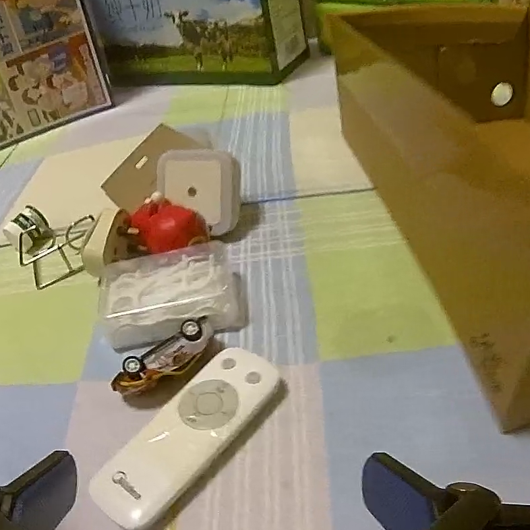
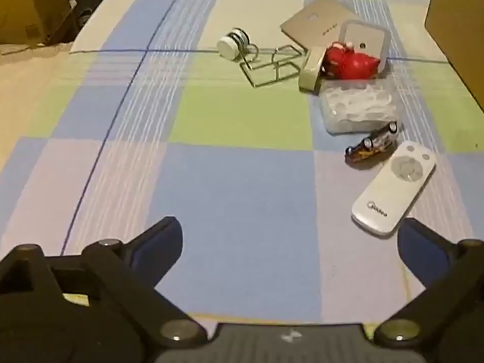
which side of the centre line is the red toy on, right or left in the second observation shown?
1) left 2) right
2
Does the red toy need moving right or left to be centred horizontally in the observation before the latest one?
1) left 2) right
2
